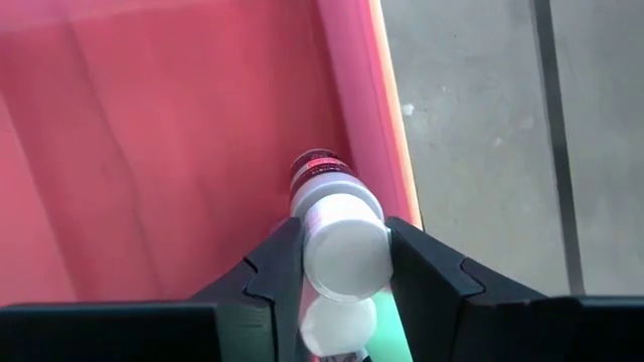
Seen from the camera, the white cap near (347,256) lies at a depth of 89 millimeters.
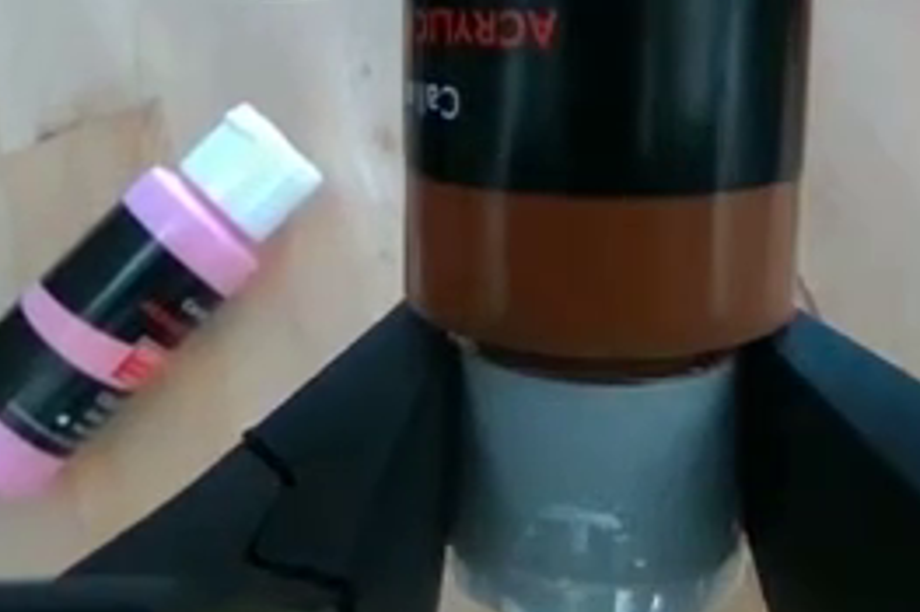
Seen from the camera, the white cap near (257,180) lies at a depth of 259 millimeters.
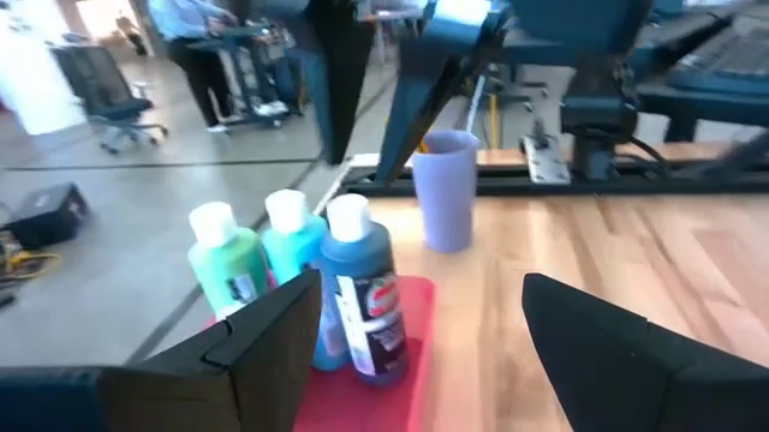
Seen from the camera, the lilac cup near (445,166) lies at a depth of 411 millimeters.
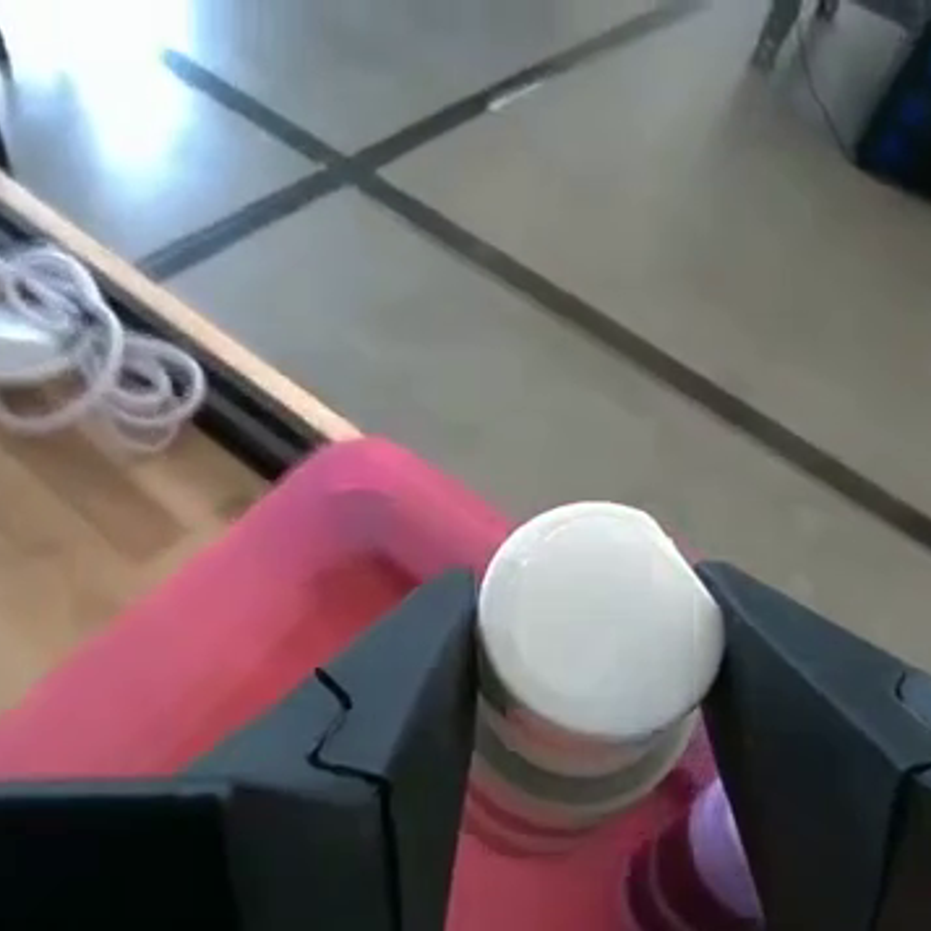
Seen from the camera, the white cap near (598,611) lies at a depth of 89 millimeters.
